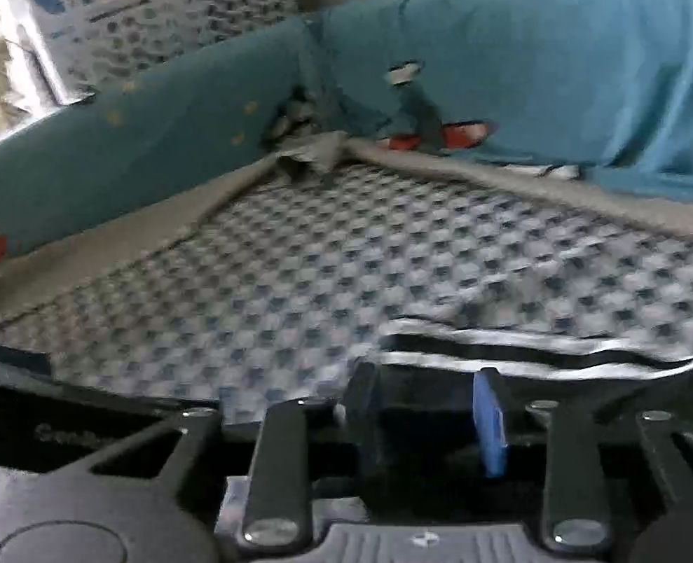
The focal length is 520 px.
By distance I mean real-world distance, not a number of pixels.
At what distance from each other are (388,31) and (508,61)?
0.162 meters

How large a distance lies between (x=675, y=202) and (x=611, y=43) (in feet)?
0.418

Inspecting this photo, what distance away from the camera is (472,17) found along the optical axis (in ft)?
1.363

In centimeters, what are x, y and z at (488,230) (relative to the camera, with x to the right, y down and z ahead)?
(9.9, -3.6, 35.5)

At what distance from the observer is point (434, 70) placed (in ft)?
1.539

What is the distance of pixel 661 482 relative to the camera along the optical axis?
0.201 feet

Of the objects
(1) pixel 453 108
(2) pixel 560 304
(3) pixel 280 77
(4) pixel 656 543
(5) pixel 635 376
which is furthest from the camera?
(3) pixel 280 77

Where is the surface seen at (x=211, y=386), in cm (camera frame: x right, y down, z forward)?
(-8.2, 6.3, 30.4)

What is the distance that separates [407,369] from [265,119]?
43.0 centimetres

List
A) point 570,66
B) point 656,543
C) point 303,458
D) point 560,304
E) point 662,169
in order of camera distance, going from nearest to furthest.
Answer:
point 656,543 → point 303,458 → point 560,304 → point 662,169 → point 570,66

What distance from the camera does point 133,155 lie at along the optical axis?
0.526m

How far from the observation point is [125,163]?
0.524m

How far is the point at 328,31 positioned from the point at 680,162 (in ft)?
1.448

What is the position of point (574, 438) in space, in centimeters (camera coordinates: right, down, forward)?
(3.7, 2.7, 7.8)

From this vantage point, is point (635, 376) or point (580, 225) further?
point (580, 225)

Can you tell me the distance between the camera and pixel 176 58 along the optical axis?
0.554m

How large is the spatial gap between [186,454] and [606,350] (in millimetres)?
208

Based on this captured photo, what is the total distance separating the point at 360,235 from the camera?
40.3 cm

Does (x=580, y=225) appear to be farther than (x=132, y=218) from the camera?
No

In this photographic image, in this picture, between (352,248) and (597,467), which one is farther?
(352,248)

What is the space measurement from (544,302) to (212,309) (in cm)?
22.9

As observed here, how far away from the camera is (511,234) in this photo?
1.119ft

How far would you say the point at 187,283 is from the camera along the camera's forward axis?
1.356ft
